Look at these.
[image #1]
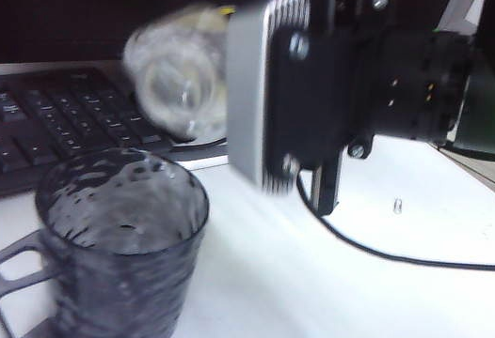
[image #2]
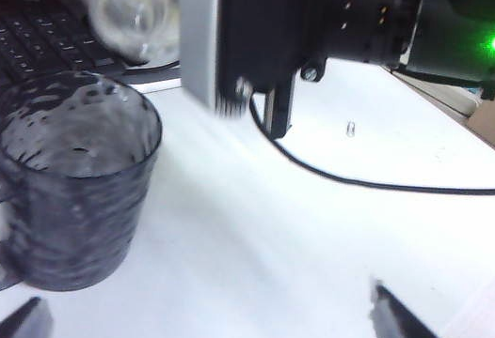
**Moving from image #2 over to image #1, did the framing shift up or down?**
up

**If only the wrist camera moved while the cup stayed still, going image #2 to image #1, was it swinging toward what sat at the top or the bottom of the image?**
the top

